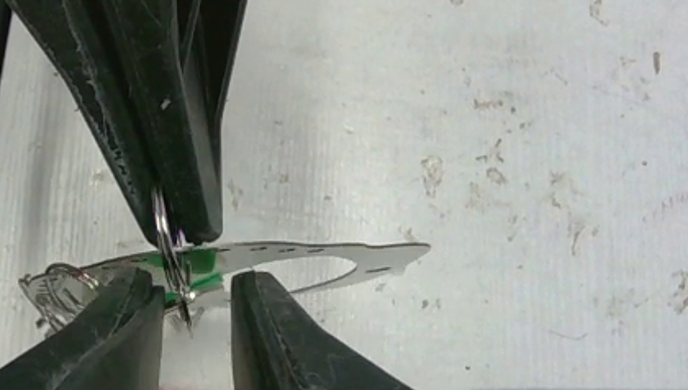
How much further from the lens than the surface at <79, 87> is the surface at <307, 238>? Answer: 8.9in
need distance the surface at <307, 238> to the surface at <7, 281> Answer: 5.8in
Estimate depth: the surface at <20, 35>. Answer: 14.1in
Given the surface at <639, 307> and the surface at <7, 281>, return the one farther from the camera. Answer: the surface at <639, 307>
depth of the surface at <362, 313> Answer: 13.8in
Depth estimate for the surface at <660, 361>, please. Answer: 14.6in
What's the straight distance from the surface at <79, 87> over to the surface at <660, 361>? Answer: 12.9in
